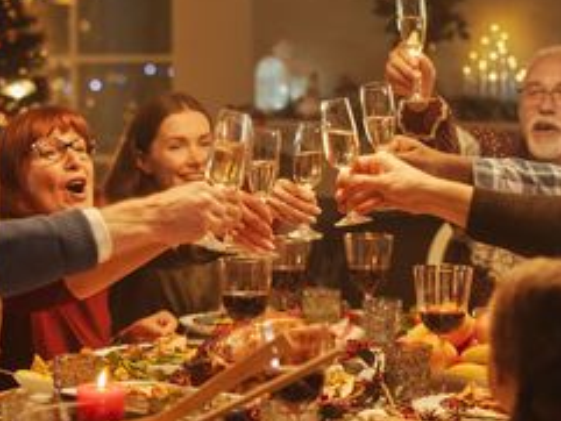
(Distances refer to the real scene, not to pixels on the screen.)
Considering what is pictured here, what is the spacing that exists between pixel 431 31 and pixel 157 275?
3154 millimetres

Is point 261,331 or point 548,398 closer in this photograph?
point 548,398

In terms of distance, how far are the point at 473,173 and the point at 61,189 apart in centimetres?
106

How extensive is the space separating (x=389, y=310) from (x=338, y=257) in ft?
8.60

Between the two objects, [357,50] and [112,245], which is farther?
[357,50]

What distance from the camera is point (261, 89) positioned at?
7448 mm

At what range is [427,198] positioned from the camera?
3053 millimetres

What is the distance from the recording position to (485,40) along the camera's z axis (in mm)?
7031

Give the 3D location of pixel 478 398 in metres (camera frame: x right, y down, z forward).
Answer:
(0.36, 0.34, 2.82)

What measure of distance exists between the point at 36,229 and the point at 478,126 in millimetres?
4672

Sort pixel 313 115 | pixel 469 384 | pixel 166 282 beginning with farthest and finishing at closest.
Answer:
1. pixel 313 115
2. pixel 166 282
3. pixel 469 384

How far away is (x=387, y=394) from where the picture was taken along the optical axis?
287 cm

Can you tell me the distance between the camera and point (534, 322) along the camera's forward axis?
6.49ft

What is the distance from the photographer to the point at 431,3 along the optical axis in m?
7.06

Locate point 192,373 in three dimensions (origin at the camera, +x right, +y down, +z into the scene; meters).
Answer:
(-0.16, 0.29, 2.73)

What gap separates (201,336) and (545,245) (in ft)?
3.09

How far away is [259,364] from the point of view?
2166 mm

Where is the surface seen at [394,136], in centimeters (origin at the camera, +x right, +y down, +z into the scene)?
(23, -15, 313)

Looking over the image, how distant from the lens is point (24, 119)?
3.89m

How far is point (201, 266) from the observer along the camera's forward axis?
4320 millimetres

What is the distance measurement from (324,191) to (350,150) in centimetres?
443

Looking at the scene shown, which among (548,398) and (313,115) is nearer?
(548,398)

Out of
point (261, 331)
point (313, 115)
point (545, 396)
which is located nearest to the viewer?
point (545, 396)
